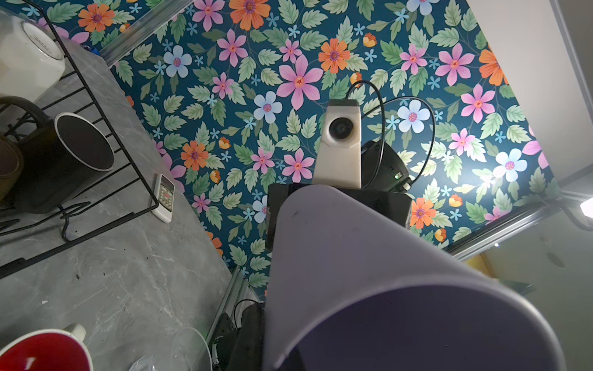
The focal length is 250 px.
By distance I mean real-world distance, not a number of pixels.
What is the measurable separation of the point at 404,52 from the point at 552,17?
0.431m

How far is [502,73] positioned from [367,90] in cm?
35.7

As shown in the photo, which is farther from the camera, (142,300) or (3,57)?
(142,300)

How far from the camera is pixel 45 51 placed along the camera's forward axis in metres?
0.259

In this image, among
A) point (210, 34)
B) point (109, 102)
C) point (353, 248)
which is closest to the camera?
point (353, 248)

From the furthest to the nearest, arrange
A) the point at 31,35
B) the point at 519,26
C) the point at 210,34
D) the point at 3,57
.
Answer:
the point at 519,26 > the point at 210,34 > the point at 31,35 > the point at 3,57

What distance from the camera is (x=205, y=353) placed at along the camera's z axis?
0.360 metres

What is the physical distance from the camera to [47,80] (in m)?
0.268

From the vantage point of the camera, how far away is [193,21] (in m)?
0.689

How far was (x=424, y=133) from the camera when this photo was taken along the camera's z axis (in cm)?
76.1

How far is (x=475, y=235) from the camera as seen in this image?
31.46 inches

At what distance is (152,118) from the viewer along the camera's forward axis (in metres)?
0.724

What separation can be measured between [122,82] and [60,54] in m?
0.503

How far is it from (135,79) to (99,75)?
5.24 inches

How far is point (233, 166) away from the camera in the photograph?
0.760 m

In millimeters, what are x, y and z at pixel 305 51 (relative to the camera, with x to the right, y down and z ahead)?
(20, -364, 718)

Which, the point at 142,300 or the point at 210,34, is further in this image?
the point at 210,34

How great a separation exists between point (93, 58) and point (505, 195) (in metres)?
1.199

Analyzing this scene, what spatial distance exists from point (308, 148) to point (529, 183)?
25.00 inches

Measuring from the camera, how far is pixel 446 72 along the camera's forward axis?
0.738 meters

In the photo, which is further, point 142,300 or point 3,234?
point 142,300

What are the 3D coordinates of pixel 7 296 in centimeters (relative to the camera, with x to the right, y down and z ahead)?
(-31.1, 11.2, 23.2)

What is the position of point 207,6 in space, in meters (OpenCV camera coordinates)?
(-0.263, -0.490, 0.686)
